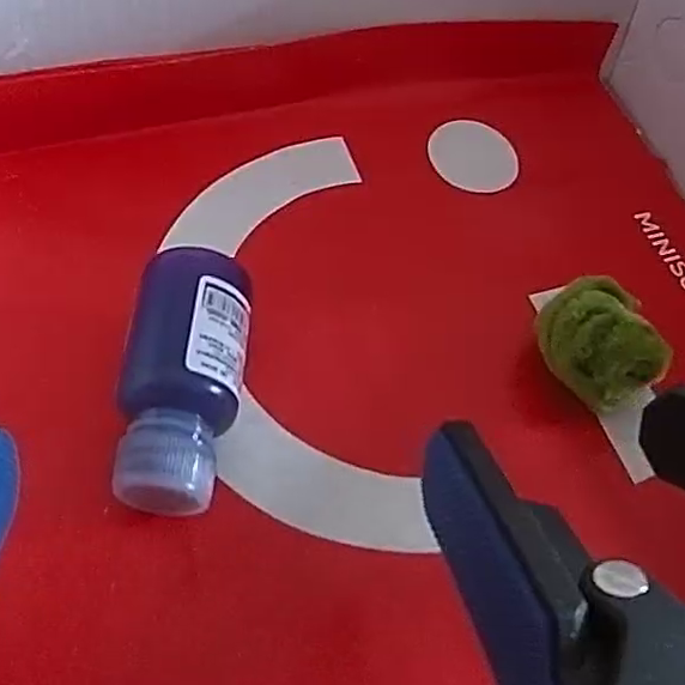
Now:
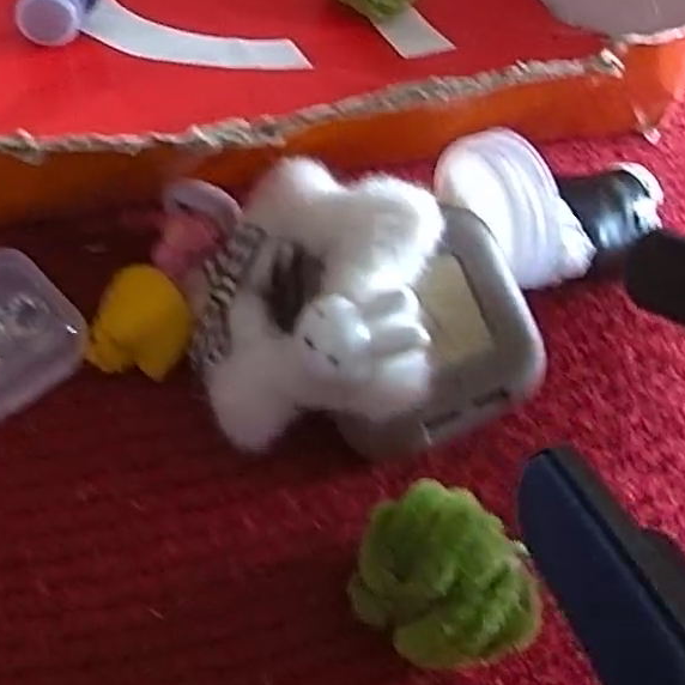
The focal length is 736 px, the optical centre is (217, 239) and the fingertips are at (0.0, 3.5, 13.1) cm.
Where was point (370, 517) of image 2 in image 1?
out of view
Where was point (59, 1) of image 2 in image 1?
[177, 465]
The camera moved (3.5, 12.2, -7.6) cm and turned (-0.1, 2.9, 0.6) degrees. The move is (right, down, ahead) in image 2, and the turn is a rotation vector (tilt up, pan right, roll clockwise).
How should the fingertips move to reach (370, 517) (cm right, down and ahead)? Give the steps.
In image 1: out of view, so can't triangulate
Depth by eye ≈ 12.9 cm
Right of the camera ≈ 2.9 cm
Down from the camera ≈ 5.2 cm
Offset = (right, down, depth) − fingertips = (2.9, 5.2, 12.9) − (0.0, 3.5, 13.1) = (2.9, 1.7, -0.2) cm
Is that point where the fingertips would close? maybe
